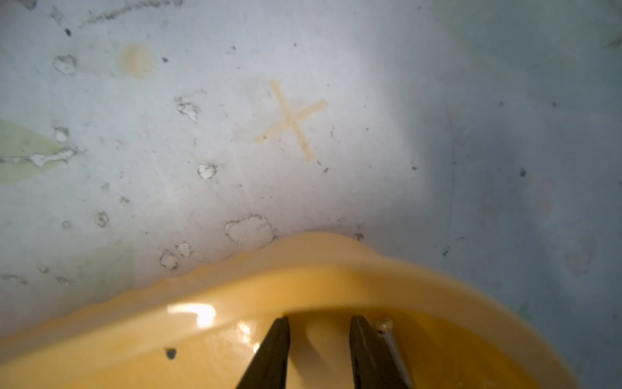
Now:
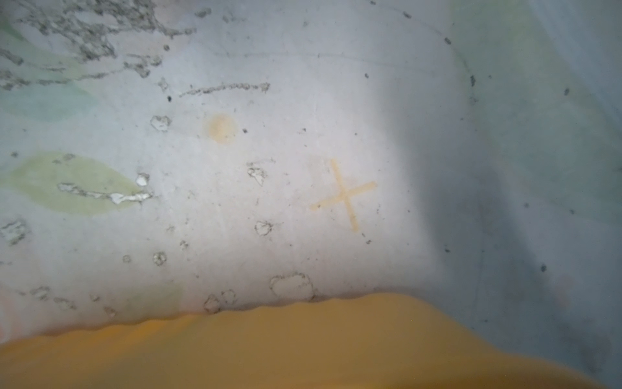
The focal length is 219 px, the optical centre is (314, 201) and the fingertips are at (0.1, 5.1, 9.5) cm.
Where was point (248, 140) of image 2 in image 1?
[171, 71]
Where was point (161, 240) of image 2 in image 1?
[98, 199]
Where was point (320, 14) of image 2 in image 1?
out of view
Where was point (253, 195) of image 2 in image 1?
[189, 135]
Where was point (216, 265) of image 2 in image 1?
[164, 218]
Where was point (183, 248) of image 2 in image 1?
[124, 205]
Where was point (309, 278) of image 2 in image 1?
[266, 219]
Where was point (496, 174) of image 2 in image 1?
[463, 72]
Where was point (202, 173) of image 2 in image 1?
[126, 117]
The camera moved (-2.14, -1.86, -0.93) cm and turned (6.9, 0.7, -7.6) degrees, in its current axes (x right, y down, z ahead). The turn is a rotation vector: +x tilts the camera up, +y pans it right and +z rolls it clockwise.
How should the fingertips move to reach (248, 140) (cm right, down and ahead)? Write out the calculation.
In image 1: (171, 71)
Lens distortion: small
Corrected for the turn = (171, 71) rotated by (-6.9, -0.7, 7.6) degrees = (192, 87)
Shift in x = 192 - 248 = -56 px
Pixels from centre = 192 - 314 = -122 px
Depth = (focal length * move right - pixels from centre * move ahead) / shift = (219 * (-2.14) - (-122) * (-0.93)) / (-56) = (-468.66 - 113.46) / (-56) = -582.12 / (-56) = 10.4 cm
Right of the camera: about -3.1 cm
Down from the camera: about -2.7 cm
From the fingertips = (right, down, depth) - fingertips = (-3.1, -2.7, 10.4) - (0.1, 5.1, 9.5) = (-3.2, -7.8, 0.9) cm
Between the fingers? no
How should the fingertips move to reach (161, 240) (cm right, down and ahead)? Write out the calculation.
In image 1: (98, 199)
Lens distortion: small
Corrected for the turn = (98, 199) rotated by (-6.9, -0.7, 7.6) degrees = (93, 196)
Shift in x = 93 - 161 = -68 px
Pixels from centre = 93 - 314 = -221 px
Depth = (focal length * move right - pixels from centre * move ahead) / shift = (219 * (-2.14) - (-221) * (-0.93)) / (-68) = (-468.66 - 205.53) / (-68) = -674.19 / (-68) = 9.9 cm
Right of the camera: about -7.0 cm
Down from the camera: about 1.6 cm
From the fingertips = (right, down, depth) - fingertips = (-7.0, 1.6, 9.9) - (0.1, 5.1, 9.5) = (-7.1, -3.5, 0.4) cm
Between the fingers? no
